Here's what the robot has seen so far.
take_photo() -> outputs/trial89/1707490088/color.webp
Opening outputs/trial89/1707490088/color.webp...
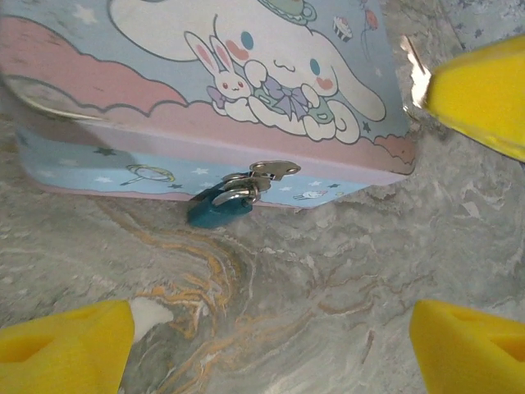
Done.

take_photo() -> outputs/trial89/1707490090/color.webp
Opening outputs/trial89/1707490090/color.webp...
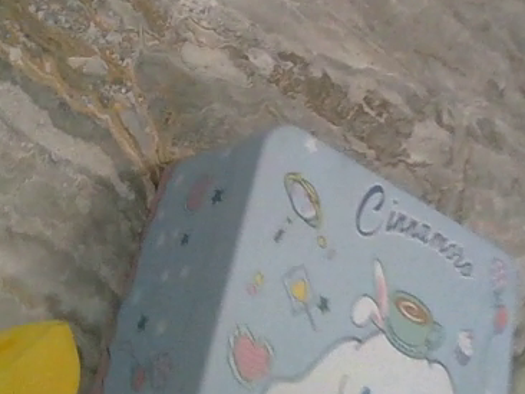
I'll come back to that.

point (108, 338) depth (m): 0.23
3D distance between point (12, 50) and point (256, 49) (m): 0.12
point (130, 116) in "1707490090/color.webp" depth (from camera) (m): 0.24
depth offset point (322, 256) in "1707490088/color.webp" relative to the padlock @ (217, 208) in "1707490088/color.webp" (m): 0.06
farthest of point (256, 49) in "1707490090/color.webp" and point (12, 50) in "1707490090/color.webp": point (256, 49) in "1707490090/color.webp"
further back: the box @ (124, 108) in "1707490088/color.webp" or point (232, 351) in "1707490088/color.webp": point (232, 351) in "1707490088/color.webp"
